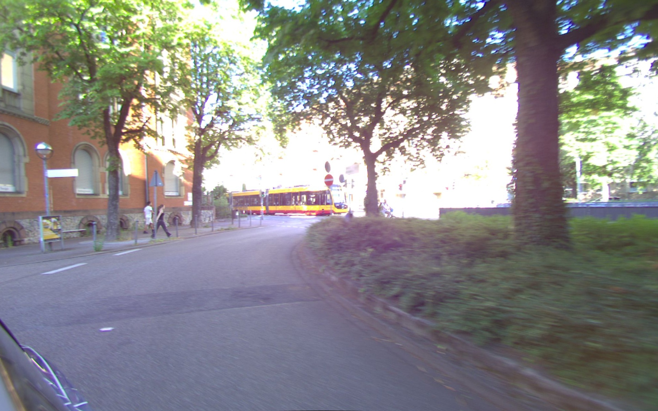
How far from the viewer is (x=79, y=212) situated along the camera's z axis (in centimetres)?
1714

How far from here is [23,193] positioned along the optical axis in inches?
556

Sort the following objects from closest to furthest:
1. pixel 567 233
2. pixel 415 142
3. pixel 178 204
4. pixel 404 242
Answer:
pixel 567 233, pixel 404 242, pixel 415 142, pixel 178 204

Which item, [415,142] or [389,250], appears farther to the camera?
[415,142]

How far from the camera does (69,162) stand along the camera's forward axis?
54.8ft

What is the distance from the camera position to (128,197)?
2048 cm

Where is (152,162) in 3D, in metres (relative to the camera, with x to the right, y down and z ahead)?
(-11.20, -2.63, 22.33)

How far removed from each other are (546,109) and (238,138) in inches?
863

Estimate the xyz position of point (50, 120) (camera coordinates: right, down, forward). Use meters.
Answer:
(-12.60, -3.76, 15.76)

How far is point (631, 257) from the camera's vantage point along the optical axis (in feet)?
17.1

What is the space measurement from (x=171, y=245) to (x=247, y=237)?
3627mm

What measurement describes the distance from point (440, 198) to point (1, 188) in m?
45.9

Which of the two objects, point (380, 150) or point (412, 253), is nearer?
point (412, 253)

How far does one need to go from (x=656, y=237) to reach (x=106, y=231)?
1804 cm

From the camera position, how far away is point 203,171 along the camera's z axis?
22.0 metres

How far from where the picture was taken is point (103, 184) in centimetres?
1879

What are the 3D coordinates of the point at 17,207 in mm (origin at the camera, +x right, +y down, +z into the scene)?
(-12362, 107, 13819)

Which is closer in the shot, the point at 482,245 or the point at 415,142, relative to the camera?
the point at 482,245

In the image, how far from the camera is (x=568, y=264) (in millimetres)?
3722

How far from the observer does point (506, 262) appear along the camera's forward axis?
15.9 feet

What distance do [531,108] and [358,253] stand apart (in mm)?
3590

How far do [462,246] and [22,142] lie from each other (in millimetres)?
17206

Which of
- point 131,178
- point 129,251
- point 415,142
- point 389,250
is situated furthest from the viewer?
point 131,178
